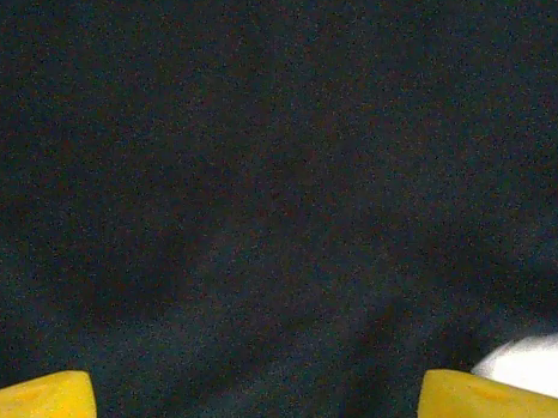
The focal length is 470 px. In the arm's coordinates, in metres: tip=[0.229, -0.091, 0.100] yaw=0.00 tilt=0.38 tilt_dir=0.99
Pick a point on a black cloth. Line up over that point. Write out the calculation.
Black cloth: at (255, 177)
Going straight down, the gripper lands at: (206, 282)
Gap right in the picture: about 0.019 m
Gap up in the picture: about 0.038 m
Picture right, in the arm's axes = (cos(yaw), sin(yaw)) = (cos(0.00), sin(0.00)) = (1.000, 0.000)
Picture up, in the arm's axes = (-sin(yaw), cos(yaw)) = (0.000, 1.000)
Move = gap right * picture right + gap up * picture up = 0.019 * (1.000, 0.000) + 0.038 * (0.000, 1.000) = (0.019, 0.038) m
Goal = tip + move = (0.229, -0.091) + (0.019, 0.038) = (0.248, -0.053) m
Distance to move = sqrt(0.019^2 + 0.038^2) = 0.042 m
Lined up already (within 0.02 m)? 0.042 >= 0.02, so no
